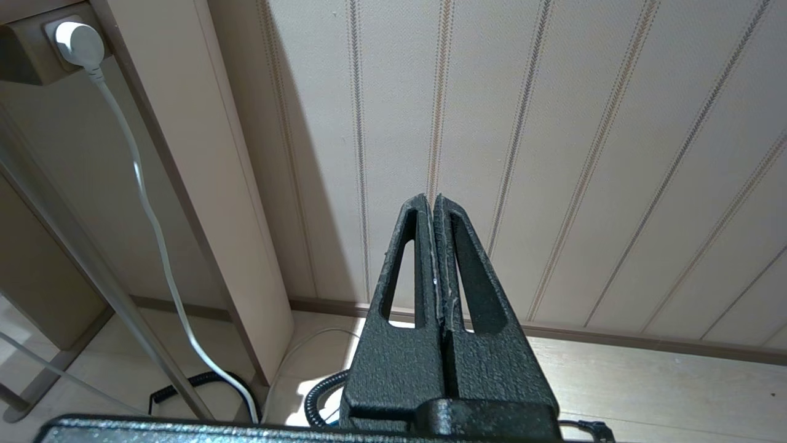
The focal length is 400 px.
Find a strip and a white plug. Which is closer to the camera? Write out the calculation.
Strip: at (711, 99), depth ~ 47.7 cm
White plug: at (77, 39), depth ~ 32.0 cm
Comparison: 32.0 < 47.7
Closer: white plug
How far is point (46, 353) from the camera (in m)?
0.858
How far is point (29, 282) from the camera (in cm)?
77.9
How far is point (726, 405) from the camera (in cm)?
69.3
